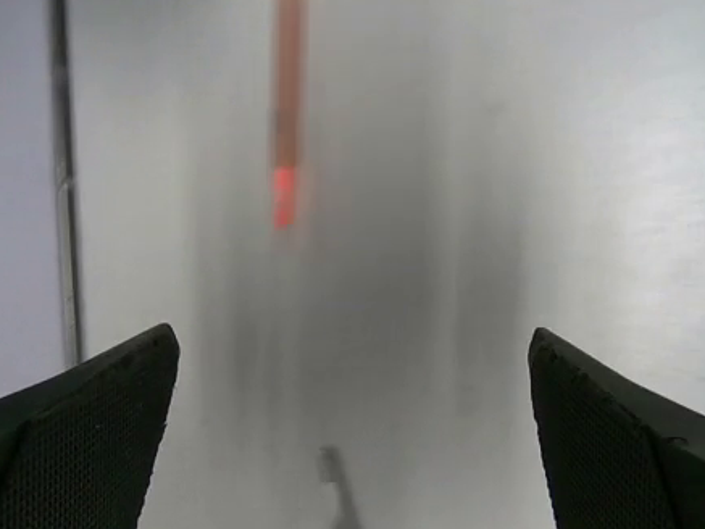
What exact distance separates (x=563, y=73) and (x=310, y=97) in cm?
10.4

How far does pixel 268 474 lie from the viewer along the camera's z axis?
30.6 centimetres

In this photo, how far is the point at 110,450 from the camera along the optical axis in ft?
0.375

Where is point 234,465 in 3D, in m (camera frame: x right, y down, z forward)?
(-0.058, 0.099, 0.311)

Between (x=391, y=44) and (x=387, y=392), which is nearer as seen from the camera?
(x=391, y=44)

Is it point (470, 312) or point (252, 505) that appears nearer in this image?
point (470, 312)

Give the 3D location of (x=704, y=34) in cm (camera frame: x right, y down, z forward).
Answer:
(12.8, -8.4, 22.5)

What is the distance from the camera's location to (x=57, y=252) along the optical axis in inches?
12.65

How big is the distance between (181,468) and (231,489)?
0.029 meters

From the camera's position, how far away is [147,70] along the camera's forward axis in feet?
0.962

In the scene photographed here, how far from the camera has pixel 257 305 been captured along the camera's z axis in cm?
29.4

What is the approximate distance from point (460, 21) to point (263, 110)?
3.60 inches

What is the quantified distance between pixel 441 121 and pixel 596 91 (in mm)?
61

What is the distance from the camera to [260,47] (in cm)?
27.5

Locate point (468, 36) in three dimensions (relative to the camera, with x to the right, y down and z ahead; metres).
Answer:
(0.046, -0.090, 0.249)

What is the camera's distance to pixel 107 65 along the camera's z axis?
0.299m

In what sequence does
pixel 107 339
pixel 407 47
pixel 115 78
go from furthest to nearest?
pixel 107 339, pixel 115 78, pixel 407 47

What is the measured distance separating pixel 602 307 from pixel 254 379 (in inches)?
6.30

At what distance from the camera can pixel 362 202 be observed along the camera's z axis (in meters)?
0.272

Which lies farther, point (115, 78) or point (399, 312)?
point (115, 78)

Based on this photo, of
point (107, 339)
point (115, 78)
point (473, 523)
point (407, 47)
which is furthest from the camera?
point (107, 339)

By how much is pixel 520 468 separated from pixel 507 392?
1.36 inches

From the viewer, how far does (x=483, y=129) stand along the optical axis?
0.253 m
